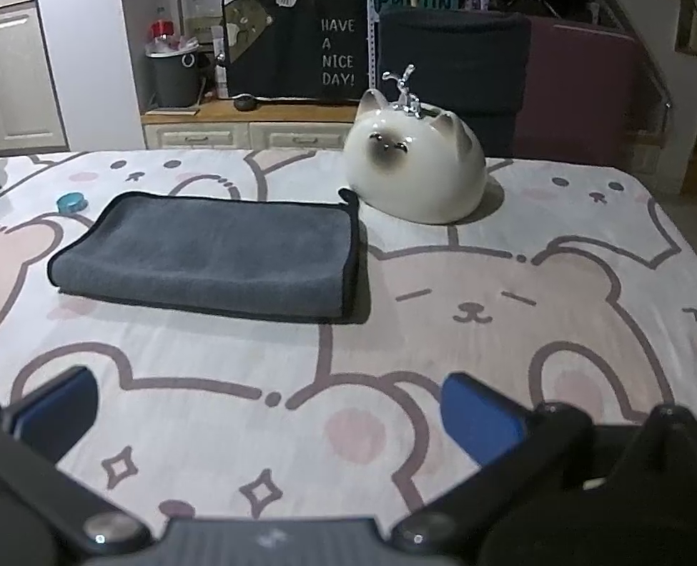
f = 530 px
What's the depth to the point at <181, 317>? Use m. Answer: 0.451 metres.
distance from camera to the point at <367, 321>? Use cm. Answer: 45.5 centimetres.
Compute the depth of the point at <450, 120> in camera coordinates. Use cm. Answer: 52.5 centimetres.
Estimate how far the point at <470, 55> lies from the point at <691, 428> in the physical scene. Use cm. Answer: 125.0 centimetres.
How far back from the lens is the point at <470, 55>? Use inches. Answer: 46.0 inches.
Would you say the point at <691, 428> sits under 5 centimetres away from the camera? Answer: Nope.
